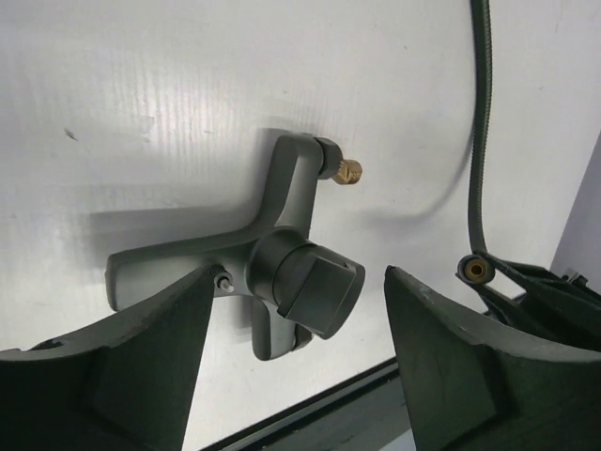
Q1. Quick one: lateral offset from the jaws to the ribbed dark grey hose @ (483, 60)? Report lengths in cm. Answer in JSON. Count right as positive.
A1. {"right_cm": 17.9}

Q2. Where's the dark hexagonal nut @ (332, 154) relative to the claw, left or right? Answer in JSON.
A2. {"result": "right"}

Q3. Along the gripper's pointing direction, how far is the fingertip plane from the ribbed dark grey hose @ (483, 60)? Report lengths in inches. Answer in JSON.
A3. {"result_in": 10.9}

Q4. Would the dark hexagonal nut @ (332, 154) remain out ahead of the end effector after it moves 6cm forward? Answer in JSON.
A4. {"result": true}

